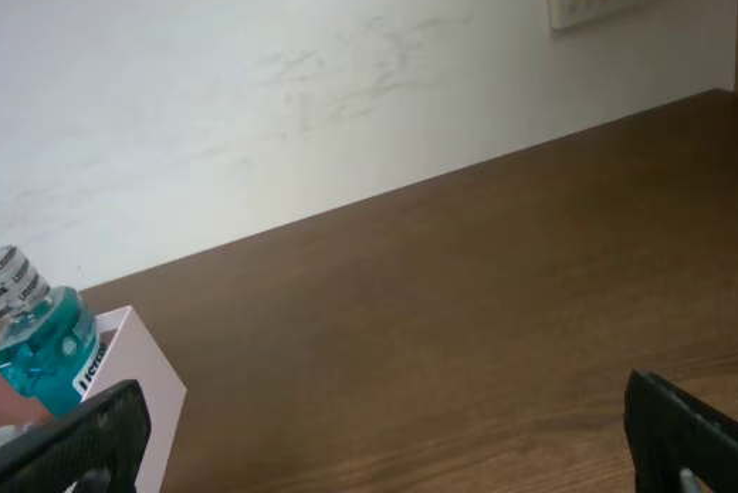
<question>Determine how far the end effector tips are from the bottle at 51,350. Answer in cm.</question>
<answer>~25.1 cm</answer>
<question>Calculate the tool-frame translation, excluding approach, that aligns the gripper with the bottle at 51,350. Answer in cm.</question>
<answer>left by 18.4 cm, down by 9.9 cm</answer>
